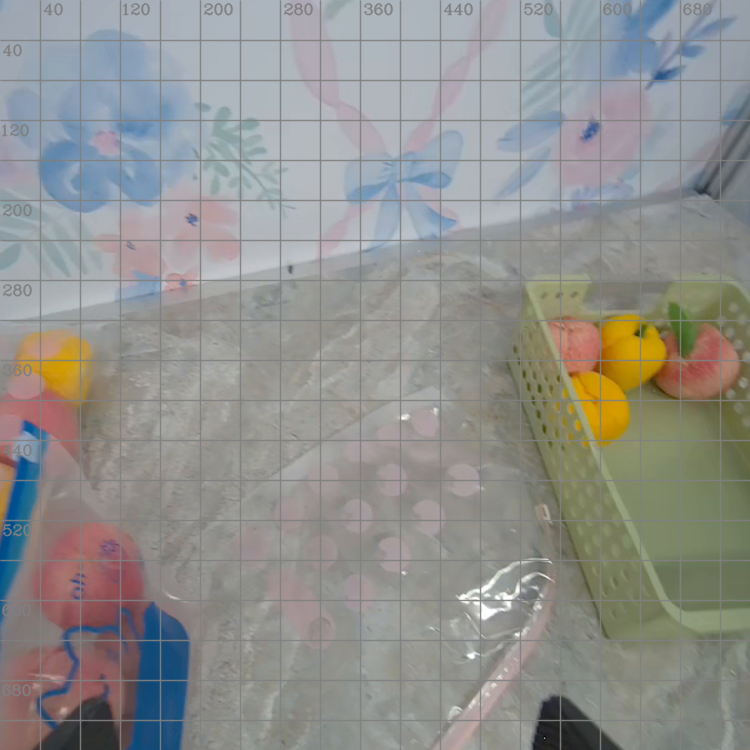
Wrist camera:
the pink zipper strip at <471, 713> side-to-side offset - 3.7 in right
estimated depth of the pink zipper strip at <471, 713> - 13.4 in
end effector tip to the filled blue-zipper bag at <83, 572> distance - 8.4 in
